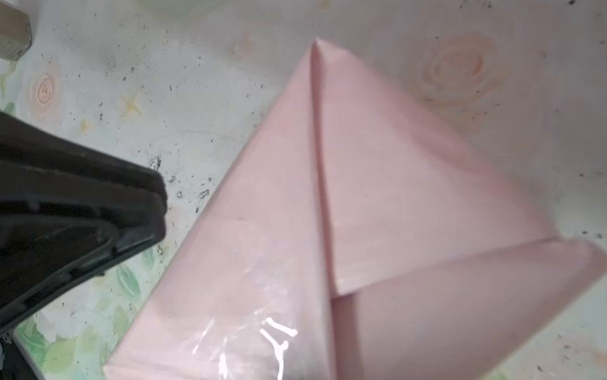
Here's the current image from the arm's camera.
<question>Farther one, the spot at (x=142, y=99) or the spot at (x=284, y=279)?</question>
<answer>the spot at (x=142, y=99)</answer>
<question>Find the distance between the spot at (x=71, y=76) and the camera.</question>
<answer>35.4 cm</answer>
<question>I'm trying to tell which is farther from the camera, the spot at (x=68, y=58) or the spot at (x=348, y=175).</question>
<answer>the spot at (x=68, y=58)</answer>
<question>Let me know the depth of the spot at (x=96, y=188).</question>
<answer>9.1 cm</answer>
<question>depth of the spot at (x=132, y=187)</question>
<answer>9.8 cm</answer>
